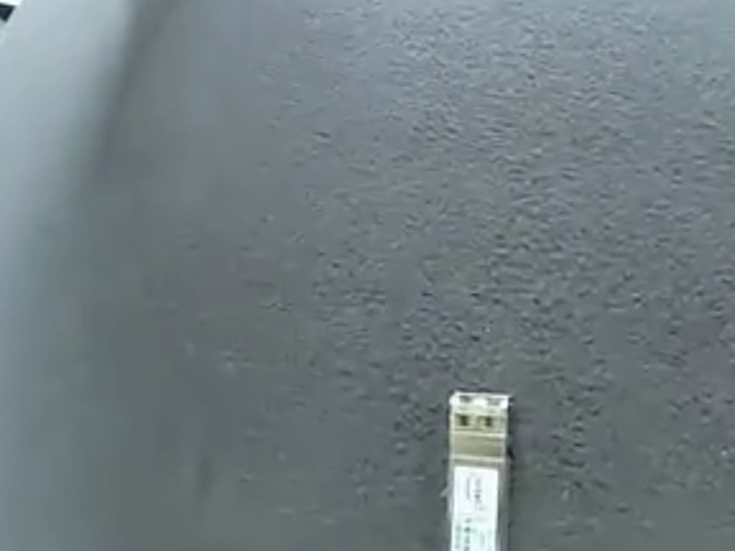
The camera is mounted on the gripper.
Q: Work out how far pixel <350, 317> is from pixel <128, 516>. In cm, please. No need to be exact. Reply in plain English.
A: The distance of pixel <350, 317> from pixel <128, 516> is about 11 cm.
Q: What is the depth value of pixel <682, 485> in cm? No need to be exact. Reply in plain English.
A: The camera sees pixel <682, 485> at a depth of 10 cm.
Q: Report the depth value at pixel <401, 309>. In cm, please. No need to be exact. Reply in plain English.
A: Pixel <401, 309> appears at a camera distance of 14 cm.
Q: I want the depth gap: how far behind pixel <685, 218> is pixel <350, 317> in cm? No need to be exact. Reply in plain English.
A: Behind pixel <685, 218>, at a greater camera distance, sits pixel <350, 317>, by 3 cm.
Q: distance from camera to pixel <128, 516> in cm? No need to be exact. Reply in plain English.
A: The camera depth at pixel <128, 516> is 16 cm.
Q: Compute the depth of pixel <162, 67> in camera coordinates. In cm, please. No need to be exact. Reply in plain English.
A: The distance between the camera and pixel <162, 67> comes out to 22 cm.
Q: Estimate the camera's range to pixel <253, 332>. In cm, please. No need to be exact. Reply in plain English.
A: The camera depth at pixel <253, 332> is 16 cm.
